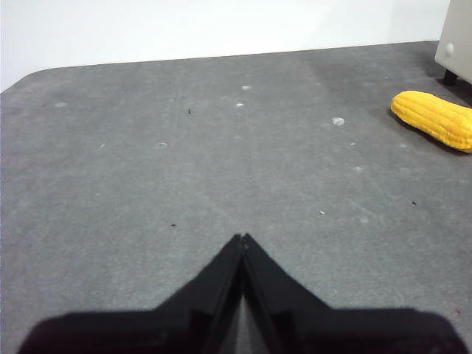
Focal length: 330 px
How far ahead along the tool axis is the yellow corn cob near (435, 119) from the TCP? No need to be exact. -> 27 centimeters
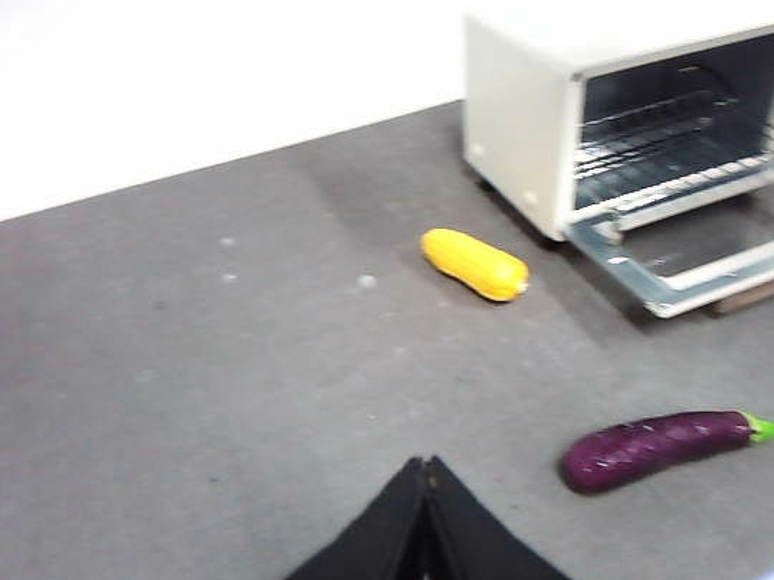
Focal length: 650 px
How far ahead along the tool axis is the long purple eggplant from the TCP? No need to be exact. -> 30 centimeters
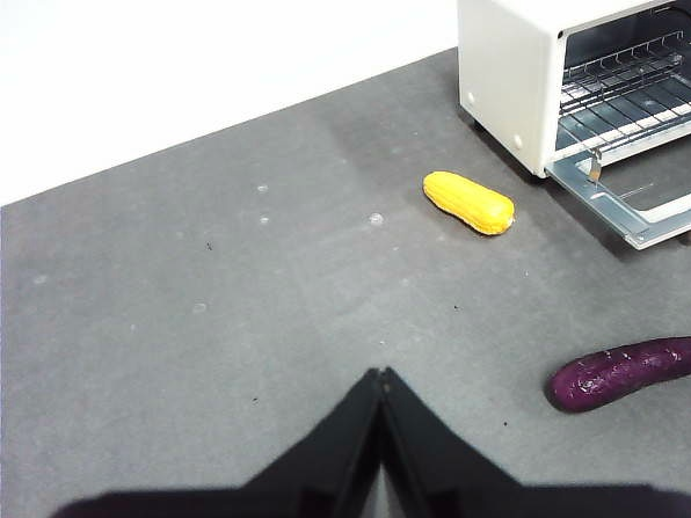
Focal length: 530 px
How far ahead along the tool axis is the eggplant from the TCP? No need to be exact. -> 27 centimeters
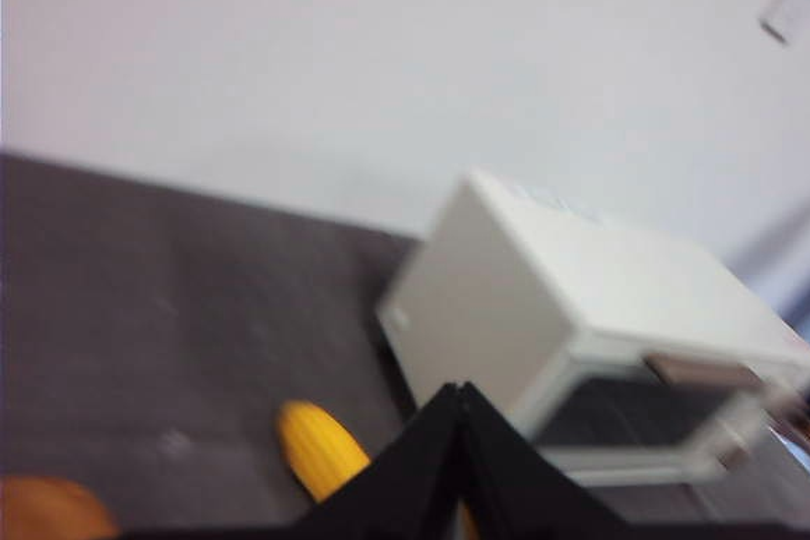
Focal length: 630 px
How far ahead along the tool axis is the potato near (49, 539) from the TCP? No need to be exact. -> 14 centimeters
